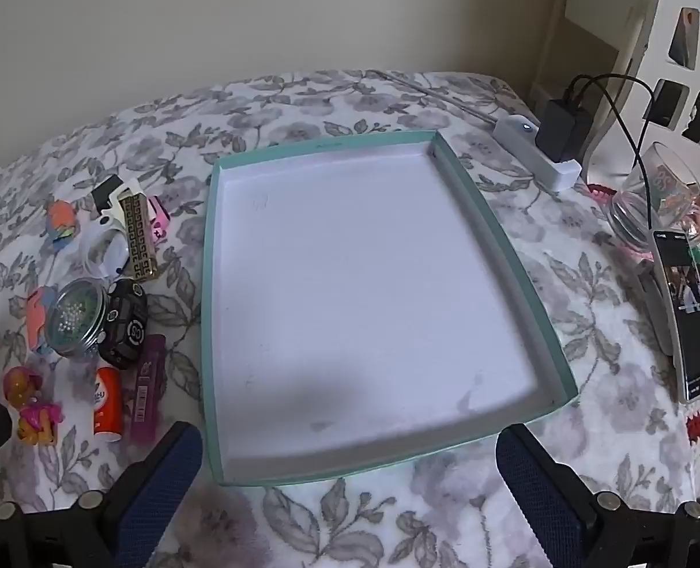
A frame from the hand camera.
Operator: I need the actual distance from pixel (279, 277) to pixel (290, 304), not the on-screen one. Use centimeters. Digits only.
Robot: 2.7
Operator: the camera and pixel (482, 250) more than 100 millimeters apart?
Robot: yes
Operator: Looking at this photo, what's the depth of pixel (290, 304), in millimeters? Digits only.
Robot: 258
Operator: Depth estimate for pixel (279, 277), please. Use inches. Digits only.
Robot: 10.7
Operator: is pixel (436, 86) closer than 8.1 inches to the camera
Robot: no
